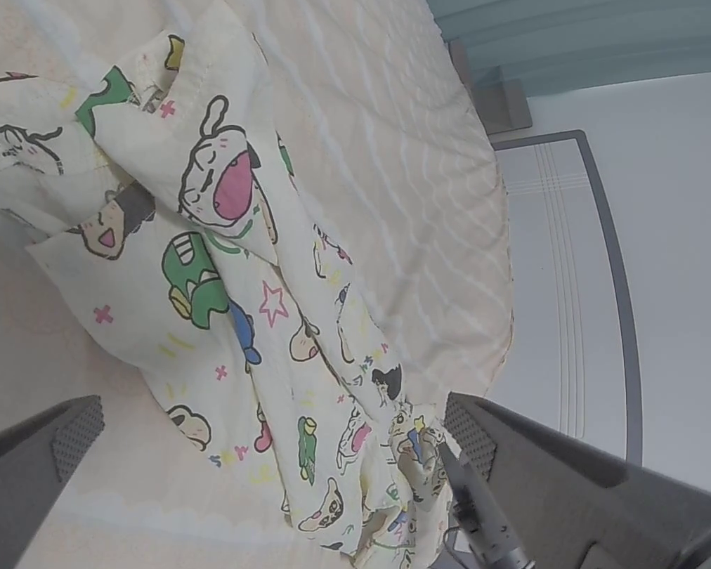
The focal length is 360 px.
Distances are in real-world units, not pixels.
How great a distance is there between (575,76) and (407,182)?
1524 mm

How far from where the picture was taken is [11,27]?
0.254 ft

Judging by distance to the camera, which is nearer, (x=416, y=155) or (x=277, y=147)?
(x=277, y=147)

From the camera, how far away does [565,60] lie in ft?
4.47

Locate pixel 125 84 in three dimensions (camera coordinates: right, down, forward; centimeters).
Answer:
(-8.9, -7.8, 11.0)

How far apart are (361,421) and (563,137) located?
4.984ft

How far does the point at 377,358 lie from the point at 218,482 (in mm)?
197

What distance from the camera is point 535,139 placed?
4.584 feet

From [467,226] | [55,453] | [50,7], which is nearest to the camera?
[55,453]

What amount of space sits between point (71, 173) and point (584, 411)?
1.12m

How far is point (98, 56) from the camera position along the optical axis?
11.5 cm

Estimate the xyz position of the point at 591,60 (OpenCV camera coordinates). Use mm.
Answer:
(1094, -911, 1320)

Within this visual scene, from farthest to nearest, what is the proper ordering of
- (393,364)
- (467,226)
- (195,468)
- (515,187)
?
(515,187)
(467,226)
(393,364)
(195,468)

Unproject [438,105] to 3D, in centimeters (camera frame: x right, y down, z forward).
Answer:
(20.5, -40.4, 78.6)

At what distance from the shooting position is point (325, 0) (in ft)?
1.05

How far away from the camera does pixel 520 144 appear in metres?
1.41

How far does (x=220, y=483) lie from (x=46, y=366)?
12.5cm

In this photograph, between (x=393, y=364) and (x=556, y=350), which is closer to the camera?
(x=393, y=364)

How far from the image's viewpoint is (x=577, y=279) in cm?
107.7

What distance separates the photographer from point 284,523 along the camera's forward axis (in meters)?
0.25

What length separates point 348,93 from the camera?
35.4cm

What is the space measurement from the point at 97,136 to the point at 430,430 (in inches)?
17.69

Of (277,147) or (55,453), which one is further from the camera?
(277,147)
